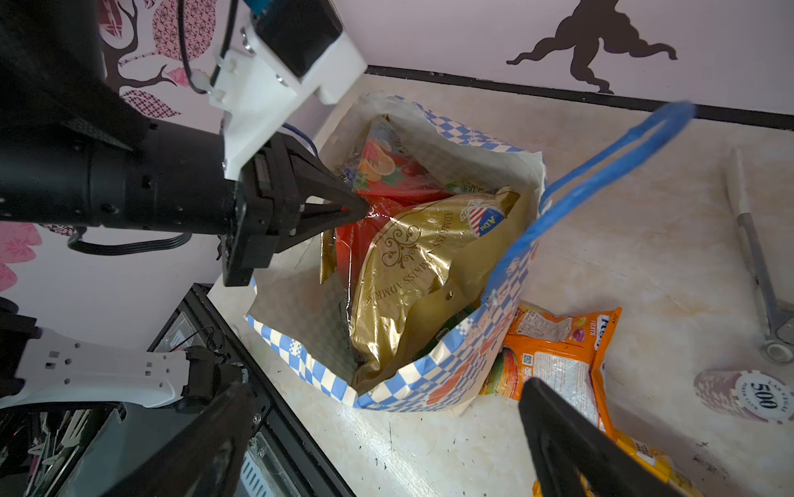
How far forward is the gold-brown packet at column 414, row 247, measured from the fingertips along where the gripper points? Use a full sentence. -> The gripper's remaining advance to be level with the gold-brown packet at column 414, row 247 is 13.3 cm.
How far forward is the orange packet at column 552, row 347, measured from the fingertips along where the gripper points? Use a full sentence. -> The gripper's remaining advance to be level with the orange packet at column 552, row 347 is 18.1 cm.
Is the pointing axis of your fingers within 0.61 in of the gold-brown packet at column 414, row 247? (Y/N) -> N
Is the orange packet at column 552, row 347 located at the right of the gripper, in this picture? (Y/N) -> Y
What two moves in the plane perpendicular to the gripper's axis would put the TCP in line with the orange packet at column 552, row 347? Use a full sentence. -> Aligning the claw with the orange packet at column 552, row 347 in the gripper's own frame takes 19.6 cm right and 16.8 cm down.
